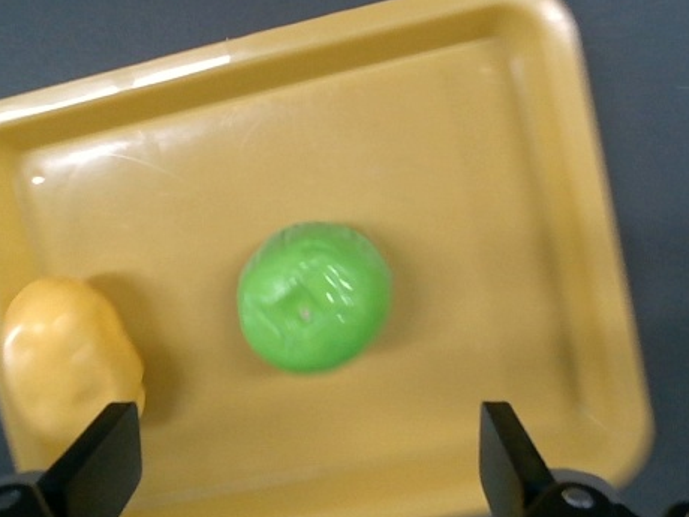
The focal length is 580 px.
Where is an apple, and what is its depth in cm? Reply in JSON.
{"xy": [313, 297], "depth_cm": 26.2}
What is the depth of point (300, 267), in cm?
26.3
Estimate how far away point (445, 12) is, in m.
0.283
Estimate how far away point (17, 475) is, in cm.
32.4
